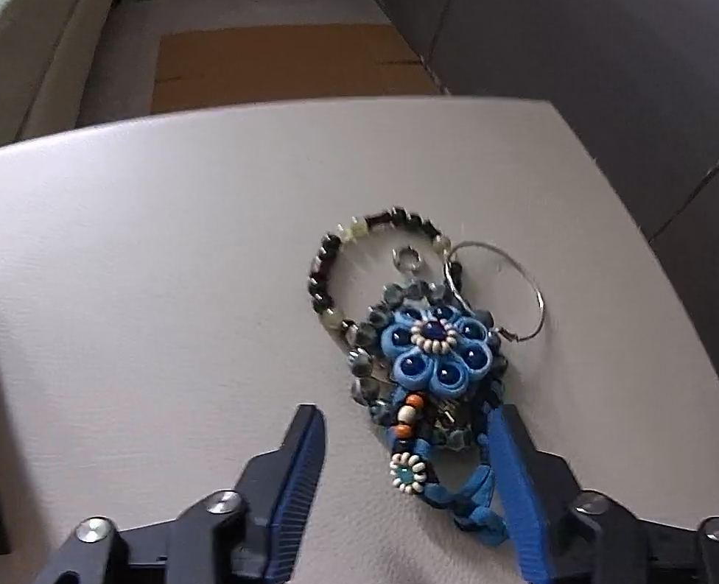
Input: How far into the scene is point (223, 403), counting from the camera?
Output: Roughly 14.5 cm from the viewpoint.
Input: How far away from the viewer does point (418, 110) sit?
Output: Around 23.9 cm.
Input: What distance is there between point (414, 37) and point (172, 110)?
Output: Just about 63.8 cm.
